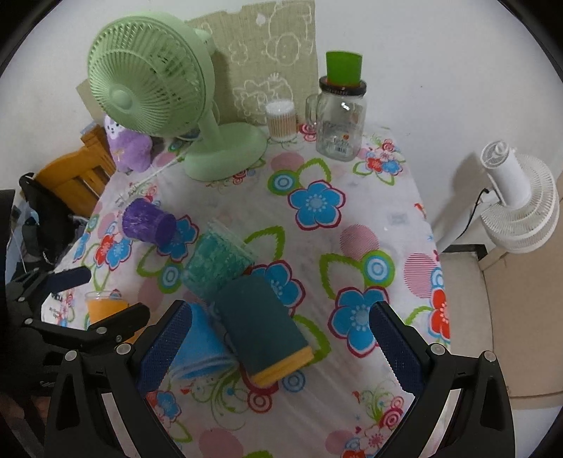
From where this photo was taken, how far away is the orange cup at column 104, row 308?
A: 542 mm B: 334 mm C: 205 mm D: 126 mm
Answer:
C: 205 mm
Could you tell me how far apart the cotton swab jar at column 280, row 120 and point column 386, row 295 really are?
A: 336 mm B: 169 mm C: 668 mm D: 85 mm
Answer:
A: 336 mm
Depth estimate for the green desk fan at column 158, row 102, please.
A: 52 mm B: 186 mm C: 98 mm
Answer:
B: 186 mm
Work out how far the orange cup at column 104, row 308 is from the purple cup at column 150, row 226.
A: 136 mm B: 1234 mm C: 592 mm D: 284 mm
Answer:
A: 136 mm
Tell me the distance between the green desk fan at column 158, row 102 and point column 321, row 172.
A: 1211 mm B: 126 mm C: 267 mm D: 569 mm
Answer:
C: 267 mm
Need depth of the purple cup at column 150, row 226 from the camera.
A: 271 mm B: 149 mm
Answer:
A: 271 mm
